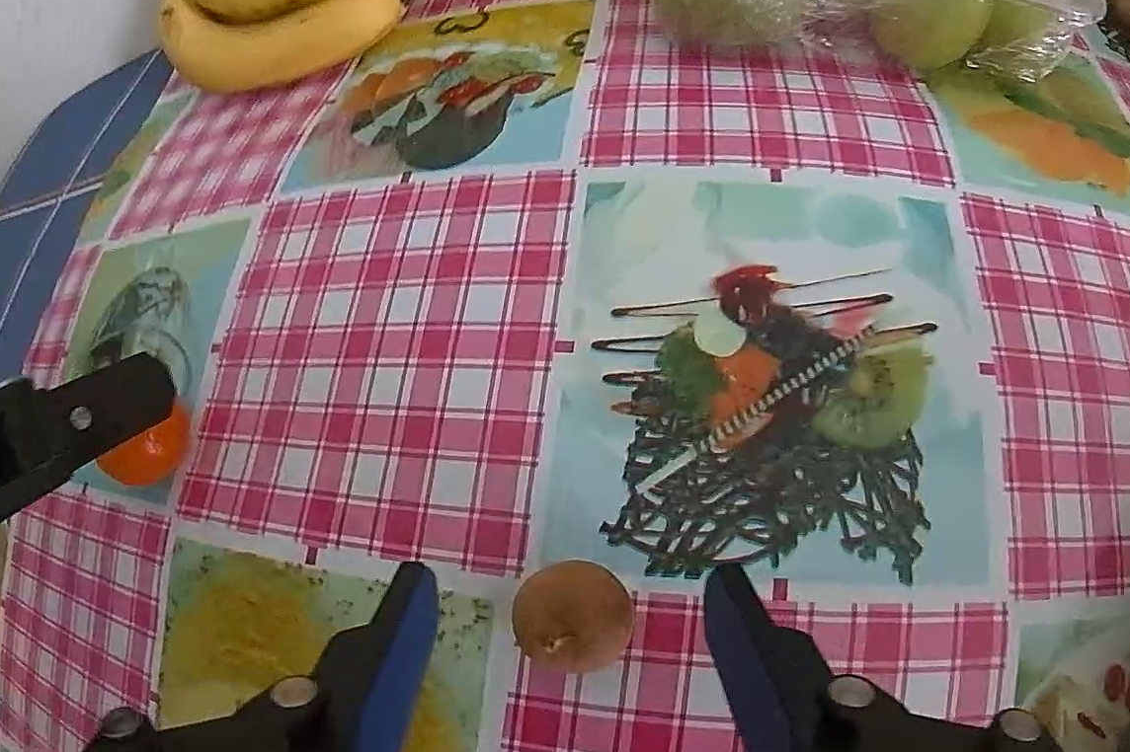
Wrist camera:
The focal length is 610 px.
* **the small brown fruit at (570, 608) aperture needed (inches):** 1.0
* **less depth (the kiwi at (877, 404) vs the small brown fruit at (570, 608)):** small brown fruit
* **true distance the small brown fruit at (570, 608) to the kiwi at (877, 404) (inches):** 3.7
